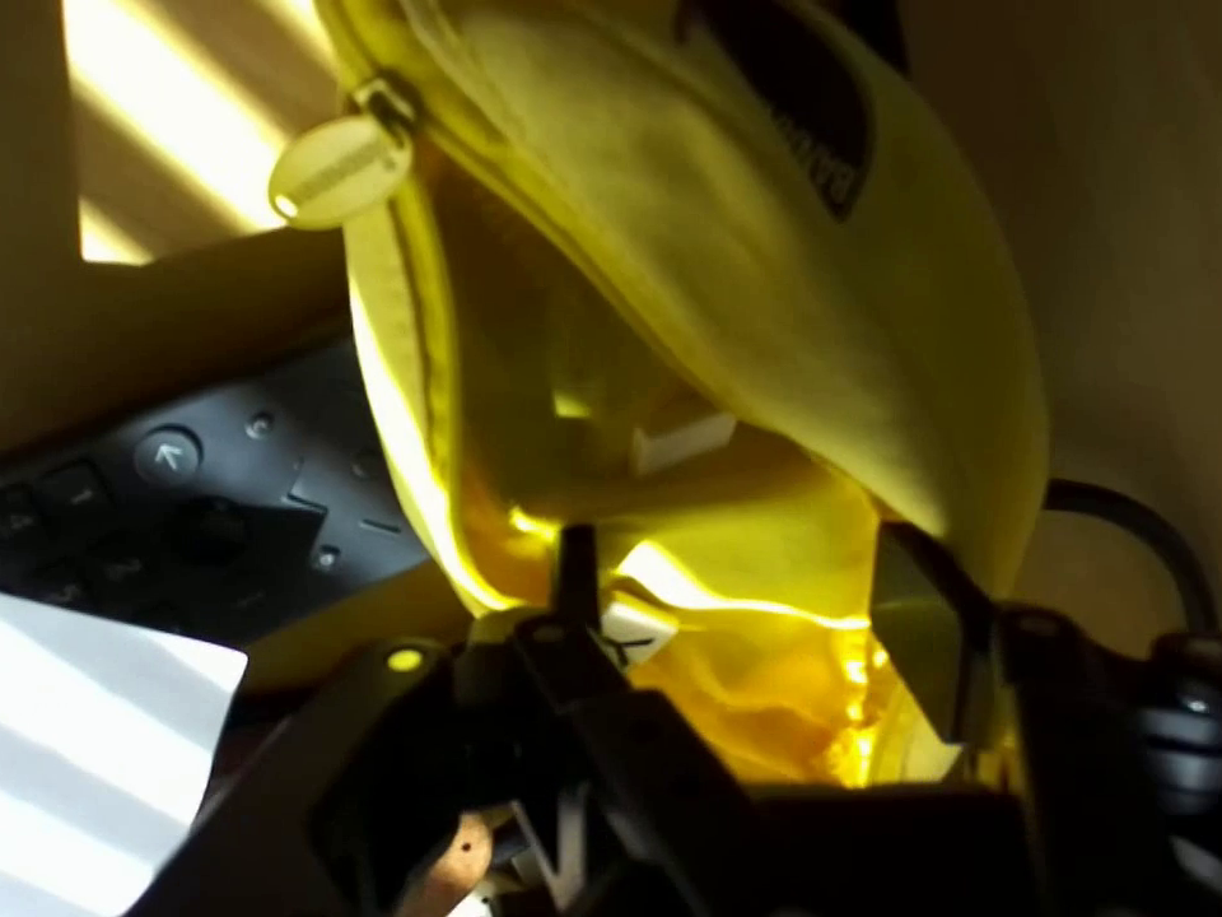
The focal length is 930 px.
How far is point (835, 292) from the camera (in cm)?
13.4
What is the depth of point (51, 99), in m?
0.142
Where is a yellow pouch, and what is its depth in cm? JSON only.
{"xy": [699, 352], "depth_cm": 13.7}
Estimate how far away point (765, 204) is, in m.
0.129
